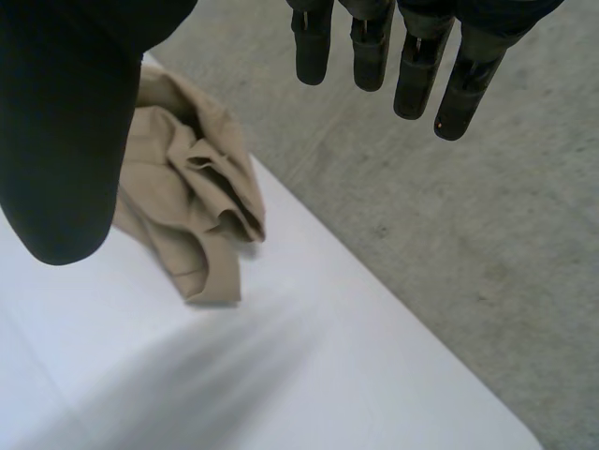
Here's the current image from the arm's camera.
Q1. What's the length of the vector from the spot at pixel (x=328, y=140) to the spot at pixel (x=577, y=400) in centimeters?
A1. 59.9 centimetres.

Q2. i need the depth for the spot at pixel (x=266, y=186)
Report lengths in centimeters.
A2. 70.9 centimetres.

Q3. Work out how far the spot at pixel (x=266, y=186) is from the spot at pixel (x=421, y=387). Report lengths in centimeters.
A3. 42.9 centimetres.

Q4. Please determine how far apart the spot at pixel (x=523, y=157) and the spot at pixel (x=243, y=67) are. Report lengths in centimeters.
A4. 55.4 centimetres.

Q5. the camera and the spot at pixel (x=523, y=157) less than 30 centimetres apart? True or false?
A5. False.

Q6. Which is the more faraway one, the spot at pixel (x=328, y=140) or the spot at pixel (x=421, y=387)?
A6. The spot at pixel (x=328, y=140).

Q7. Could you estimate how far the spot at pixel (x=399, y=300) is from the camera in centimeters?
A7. 68.5 centimetres.

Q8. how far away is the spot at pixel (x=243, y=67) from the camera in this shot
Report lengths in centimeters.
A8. 77.3 centimetres.

